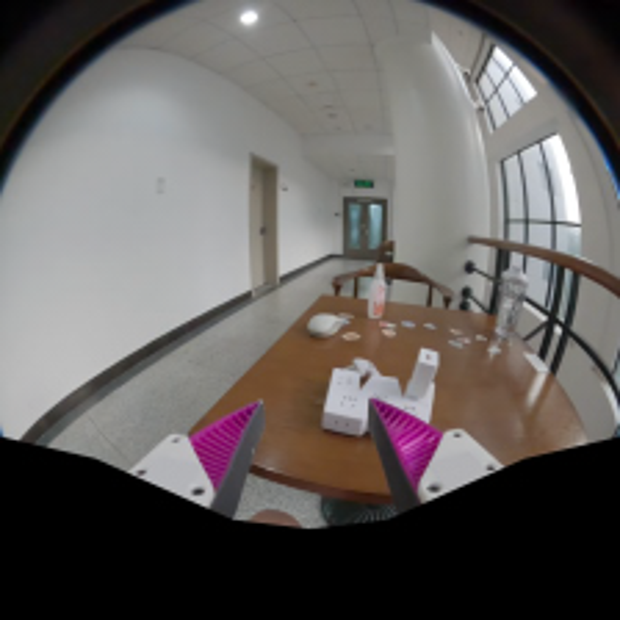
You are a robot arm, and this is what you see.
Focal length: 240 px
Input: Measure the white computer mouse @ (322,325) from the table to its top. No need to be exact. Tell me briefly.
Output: In this pose, the height of the white computer mouse @ (322,325) is 42mm.
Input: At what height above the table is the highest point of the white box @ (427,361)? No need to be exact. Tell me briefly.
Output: Measured up from the table, the highest point of the white box @ (427,361) is at 91mm.
